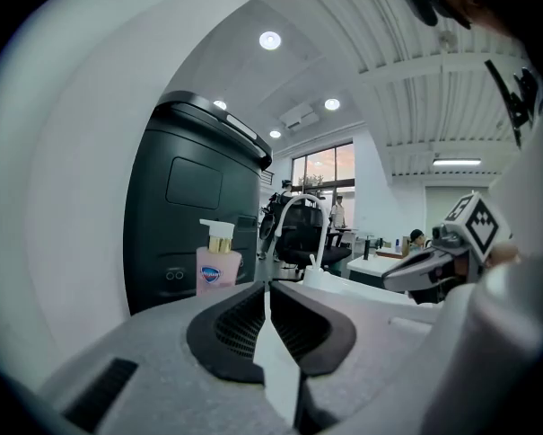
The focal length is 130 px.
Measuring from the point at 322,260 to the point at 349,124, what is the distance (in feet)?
18.493

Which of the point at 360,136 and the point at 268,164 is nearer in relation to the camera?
the point at 268,164

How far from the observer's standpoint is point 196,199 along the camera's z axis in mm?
341

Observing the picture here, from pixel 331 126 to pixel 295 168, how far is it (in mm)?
2949

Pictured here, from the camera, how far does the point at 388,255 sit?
1499 mm

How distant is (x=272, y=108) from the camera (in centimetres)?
449.9

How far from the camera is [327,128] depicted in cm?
483.8

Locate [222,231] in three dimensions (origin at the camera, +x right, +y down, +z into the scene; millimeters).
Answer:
(-74, 21, 195)

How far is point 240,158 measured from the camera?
1.517ft

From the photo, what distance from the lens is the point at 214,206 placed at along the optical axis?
389mm

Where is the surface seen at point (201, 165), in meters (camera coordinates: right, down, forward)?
(-0.198, -0.147, 0.343)

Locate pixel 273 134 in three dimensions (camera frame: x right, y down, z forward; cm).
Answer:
(10.8, -401.6, 591.5)

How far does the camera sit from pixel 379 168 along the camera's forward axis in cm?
369.3

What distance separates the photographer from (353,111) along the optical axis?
370.2 centimetres

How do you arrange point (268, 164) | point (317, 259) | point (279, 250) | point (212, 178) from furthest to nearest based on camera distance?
1. point (279, 250)
2. point (268, 164)
3. point (317, 259)
4. point (212, 178)

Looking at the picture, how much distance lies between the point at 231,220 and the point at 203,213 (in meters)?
0.105

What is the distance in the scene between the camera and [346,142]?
16.083ft

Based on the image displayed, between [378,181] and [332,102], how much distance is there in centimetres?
310.2

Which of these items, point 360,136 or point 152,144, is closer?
point 152,144

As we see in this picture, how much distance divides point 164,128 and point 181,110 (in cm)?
7.3

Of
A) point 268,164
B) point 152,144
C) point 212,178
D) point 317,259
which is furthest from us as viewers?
point 268,164

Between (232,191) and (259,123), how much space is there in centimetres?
653.5

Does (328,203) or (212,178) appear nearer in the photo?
(212,178)
